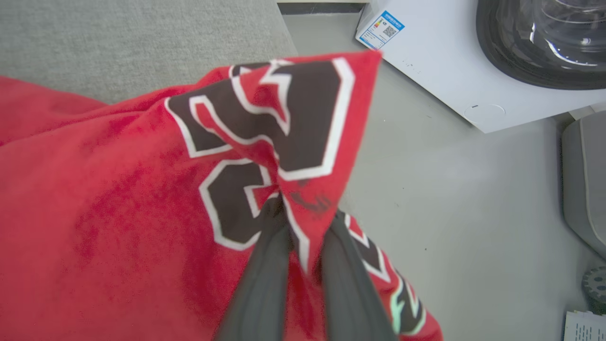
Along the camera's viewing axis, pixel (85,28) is 118 millimeters out.
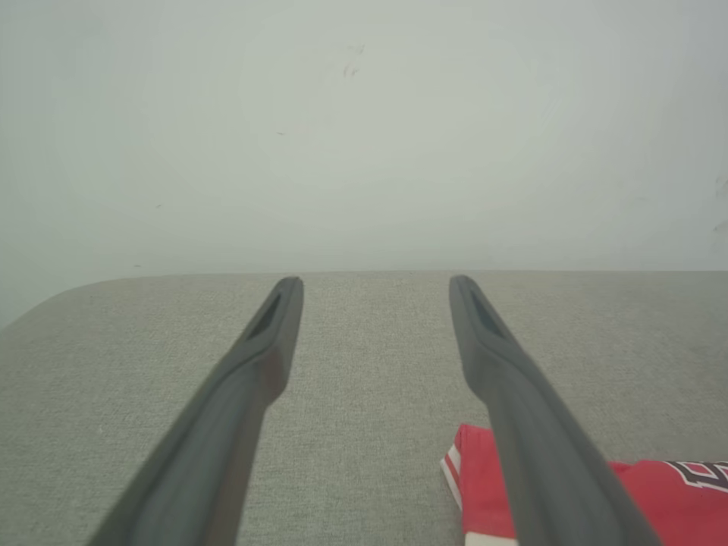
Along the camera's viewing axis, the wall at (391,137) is 602 millimeters out.
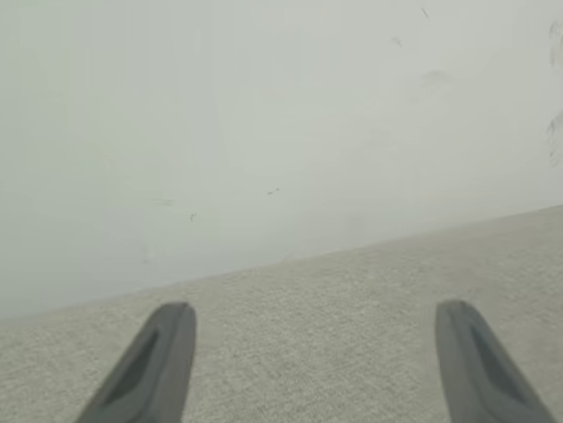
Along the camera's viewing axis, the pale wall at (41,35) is 376 millimeters out.
